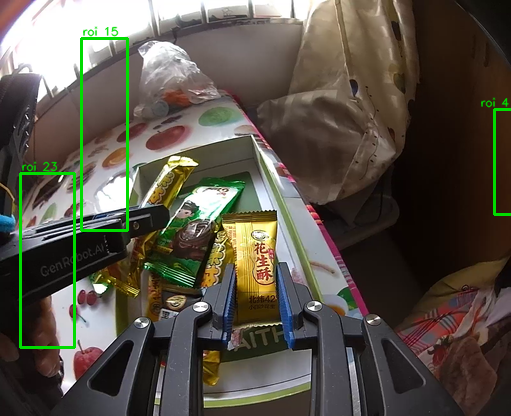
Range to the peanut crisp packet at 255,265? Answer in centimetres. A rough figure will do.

11

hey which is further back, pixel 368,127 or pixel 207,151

pixel 368,127

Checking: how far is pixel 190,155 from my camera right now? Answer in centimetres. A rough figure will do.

22

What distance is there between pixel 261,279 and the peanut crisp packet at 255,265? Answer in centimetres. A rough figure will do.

1

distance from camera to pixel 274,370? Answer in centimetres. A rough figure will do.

11

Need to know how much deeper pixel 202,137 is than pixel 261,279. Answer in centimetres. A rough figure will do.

19

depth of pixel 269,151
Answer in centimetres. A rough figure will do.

26

